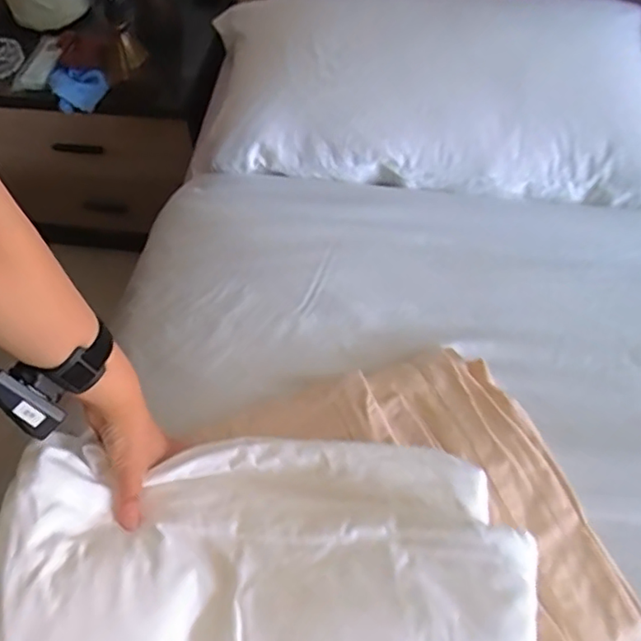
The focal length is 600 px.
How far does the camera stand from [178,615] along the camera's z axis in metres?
0.47

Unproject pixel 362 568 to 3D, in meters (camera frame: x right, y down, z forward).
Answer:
(0.034, 0.203, 0.497)

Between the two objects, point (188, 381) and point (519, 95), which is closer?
point (188, 381)

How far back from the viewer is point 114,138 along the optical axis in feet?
4.09

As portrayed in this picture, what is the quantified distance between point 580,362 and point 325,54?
0.55m

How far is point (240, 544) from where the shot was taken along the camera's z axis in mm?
518

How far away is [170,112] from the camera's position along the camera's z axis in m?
1.17

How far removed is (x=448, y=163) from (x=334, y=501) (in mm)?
546

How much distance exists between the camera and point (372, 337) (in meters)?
0.77

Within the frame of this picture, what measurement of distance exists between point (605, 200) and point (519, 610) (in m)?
0.62

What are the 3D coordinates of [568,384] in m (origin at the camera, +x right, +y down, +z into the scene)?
(0.286, 0.075, 0.729)

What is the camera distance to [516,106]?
86.5 centimetres

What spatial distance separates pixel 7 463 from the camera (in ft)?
3.37

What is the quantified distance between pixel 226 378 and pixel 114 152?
0.78 metres

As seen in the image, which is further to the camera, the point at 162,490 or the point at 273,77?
the point at 273,77

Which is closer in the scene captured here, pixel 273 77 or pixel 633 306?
pixel 633 306

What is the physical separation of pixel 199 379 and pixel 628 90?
2.332 ft

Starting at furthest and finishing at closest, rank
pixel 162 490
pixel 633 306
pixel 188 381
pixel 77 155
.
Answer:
1. pixel 77 155
2. pixel 633 306
3. pixel 188 381
4. pixel 162 490

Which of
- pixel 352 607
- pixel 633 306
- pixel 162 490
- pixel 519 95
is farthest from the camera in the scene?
pixel 519 95

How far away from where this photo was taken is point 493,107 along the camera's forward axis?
86.0 centimetres

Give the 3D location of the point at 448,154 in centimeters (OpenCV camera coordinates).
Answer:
(18.2, -23.8, 88.4)

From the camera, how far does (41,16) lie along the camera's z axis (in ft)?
4.21

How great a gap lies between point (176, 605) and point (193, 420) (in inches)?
8.75
